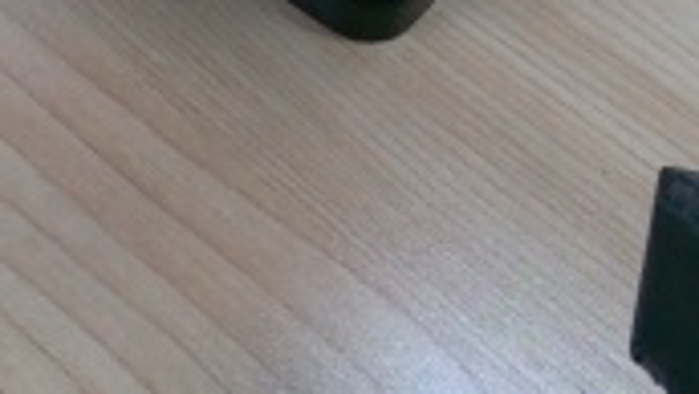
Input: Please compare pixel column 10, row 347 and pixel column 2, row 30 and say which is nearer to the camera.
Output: pixel column 10, row 347
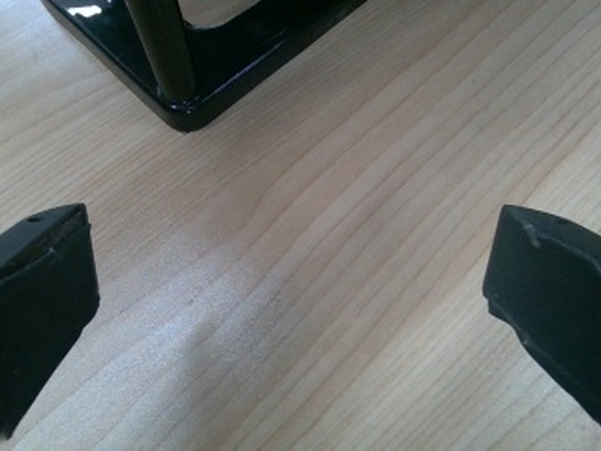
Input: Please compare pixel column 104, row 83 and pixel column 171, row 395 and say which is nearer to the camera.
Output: pixel column 171, row 395
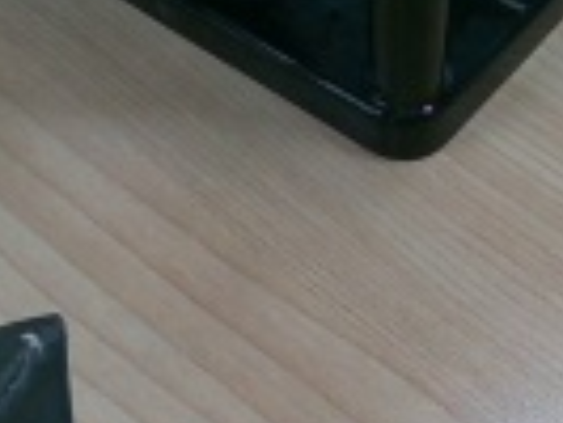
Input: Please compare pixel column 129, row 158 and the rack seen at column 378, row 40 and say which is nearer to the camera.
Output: the rack seen at column 378, row 40
